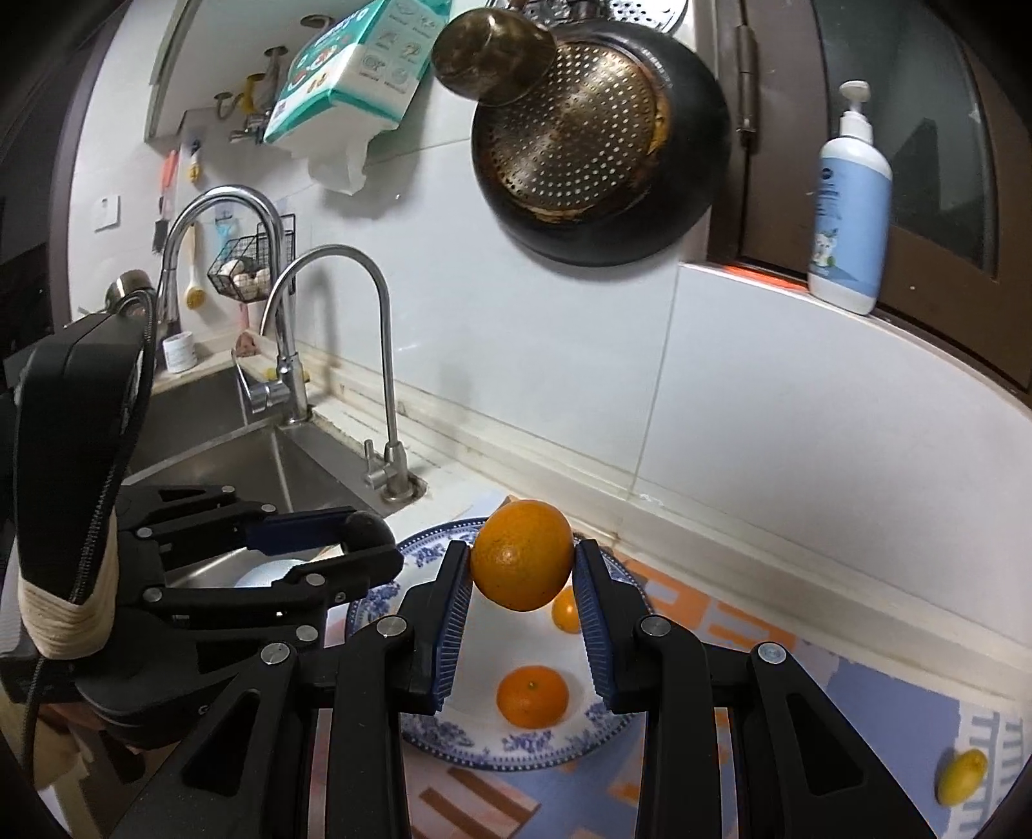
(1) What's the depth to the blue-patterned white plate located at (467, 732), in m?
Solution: The depth is 0.181m.
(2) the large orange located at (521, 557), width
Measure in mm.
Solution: My estimate is 29mm.
